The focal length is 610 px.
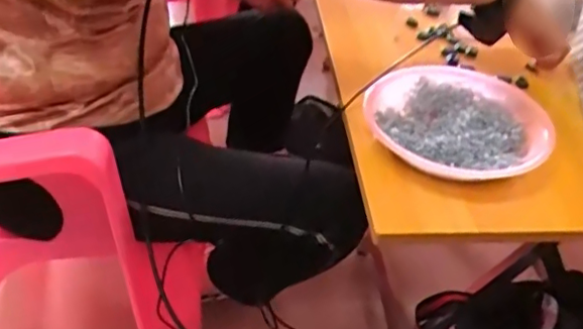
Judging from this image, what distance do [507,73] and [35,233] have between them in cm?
63.6

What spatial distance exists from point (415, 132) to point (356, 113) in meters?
0.067

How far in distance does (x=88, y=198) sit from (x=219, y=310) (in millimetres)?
331

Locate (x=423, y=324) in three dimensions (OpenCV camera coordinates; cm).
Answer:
(20.3, 24.6, 93.5)

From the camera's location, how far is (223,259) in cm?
80.6

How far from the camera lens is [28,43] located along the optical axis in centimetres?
64.8

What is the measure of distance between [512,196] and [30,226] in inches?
22.08

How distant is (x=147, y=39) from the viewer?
27.04 inches

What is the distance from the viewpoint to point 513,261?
0.832 m

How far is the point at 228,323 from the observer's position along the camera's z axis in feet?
2.952

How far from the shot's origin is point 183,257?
0.783 meters

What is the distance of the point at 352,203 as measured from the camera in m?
0.761

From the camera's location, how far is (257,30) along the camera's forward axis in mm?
955

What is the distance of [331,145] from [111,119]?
2.485ft

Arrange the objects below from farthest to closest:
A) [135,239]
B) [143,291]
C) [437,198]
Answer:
[143,291] → [135,239] → [437,198]

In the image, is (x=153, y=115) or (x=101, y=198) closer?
(x=101, y=198)

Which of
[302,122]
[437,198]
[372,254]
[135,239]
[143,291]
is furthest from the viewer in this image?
[302,122]

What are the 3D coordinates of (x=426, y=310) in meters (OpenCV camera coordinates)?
(0.205, 0.221, 0.922)

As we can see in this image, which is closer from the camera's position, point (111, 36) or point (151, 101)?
point (111, 36)

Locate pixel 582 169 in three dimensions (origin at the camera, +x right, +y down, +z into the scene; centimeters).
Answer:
(29.8, 0.5, 62.2)

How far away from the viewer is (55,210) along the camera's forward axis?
0.711 m

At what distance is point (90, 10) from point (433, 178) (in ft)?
1.328

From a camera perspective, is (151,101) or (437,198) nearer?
(437,198)
